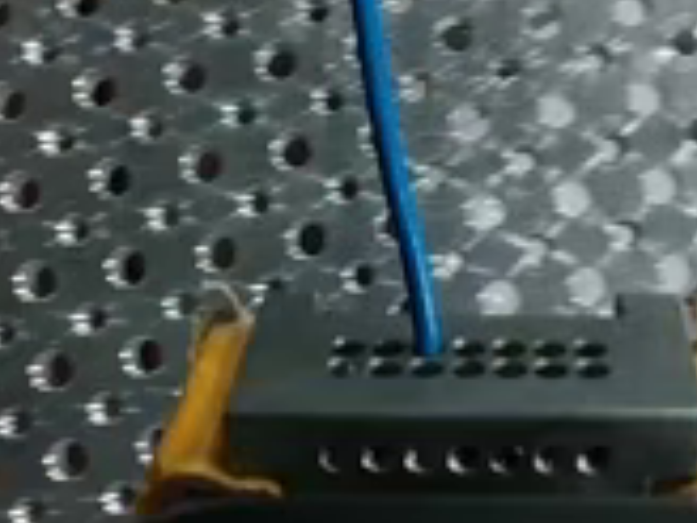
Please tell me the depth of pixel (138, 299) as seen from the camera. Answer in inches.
11.4 in
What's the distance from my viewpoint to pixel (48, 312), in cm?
29.0 cm
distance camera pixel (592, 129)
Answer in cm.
28.4 cm
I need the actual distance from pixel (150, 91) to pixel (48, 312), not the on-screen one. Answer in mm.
54 mm
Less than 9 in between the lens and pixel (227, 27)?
no
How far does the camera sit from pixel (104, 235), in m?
0.290 m
